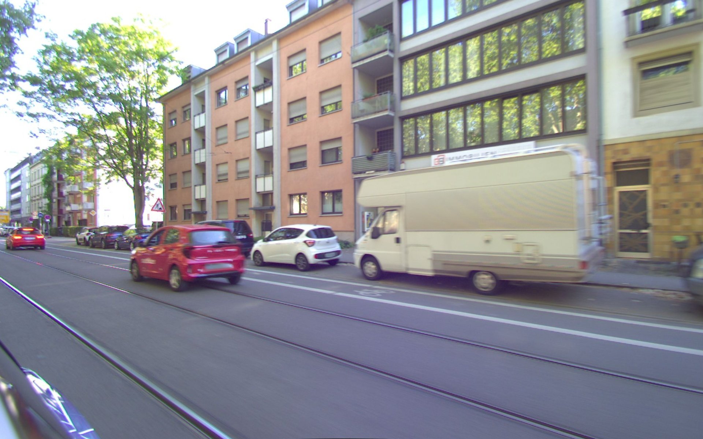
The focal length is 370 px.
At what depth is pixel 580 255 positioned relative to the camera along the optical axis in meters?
6.59

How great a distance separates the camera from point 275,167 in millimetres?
23659

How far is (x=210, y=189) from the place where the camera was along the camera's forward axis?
2946 cm

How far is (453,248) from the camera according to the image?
8235 millimetres

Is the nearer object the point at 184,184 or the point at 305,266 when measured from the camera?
the point at 305,266

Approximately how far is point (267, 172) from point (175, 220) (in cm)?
1278

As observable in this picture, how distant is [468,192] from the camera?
792cm

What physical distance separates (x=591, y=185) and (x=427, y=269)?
3717 mm

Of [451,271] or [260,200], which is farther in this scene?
[260,200]

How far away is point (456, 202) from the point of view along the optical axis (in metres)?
8.22

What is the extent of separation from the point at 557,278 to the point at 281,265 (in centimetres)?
855

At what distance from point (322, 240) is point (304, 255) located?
767 mm

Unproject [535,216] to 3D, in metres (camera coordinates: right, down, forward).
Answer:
(3.67, -0.03, 7.06)

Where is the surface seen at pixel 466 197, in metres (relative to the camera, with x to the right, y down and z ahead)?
(2.61, -0.44, 7.92)

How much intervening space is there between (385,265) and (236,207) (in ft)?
65.6

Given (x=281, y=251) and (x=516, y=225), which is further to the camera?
(x=281, y=251)

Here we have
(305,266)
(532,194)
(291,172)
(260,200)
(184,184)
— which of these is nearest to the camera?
(532,194)

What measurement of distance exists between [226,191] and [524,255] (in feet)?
79.9

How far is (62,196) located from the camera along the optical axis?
61.9 metres

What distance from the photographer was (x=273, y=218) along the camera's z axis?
81.0ft

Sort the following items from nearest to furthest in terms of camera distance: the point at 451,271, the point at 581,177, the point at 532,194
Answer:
the point at 581,177
the point at 532,194
the point at 451,271

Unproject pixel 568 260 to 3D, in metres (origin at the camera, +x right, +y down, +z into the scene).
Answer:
(4.09, 0.76, 6.72)

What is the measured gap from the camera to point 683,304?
6.73 meters
